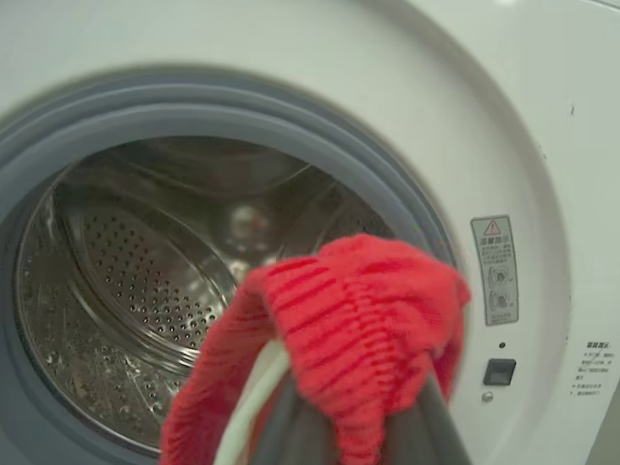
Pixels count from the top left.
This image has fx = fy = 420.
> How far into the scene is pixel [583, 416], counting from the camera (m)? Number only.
0.292
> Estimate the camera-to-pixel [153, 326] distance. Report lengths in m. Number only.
0.657
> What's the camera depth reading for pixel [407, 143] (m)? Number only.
0.245
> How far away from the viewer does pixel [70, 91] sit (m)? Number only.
0.229
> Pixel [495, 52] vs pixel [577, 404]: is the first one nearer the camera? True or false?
true
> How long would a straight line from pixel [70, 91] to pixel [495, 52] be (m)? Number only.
0.226
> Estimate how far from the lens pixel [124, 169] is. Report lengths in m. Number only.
0.593
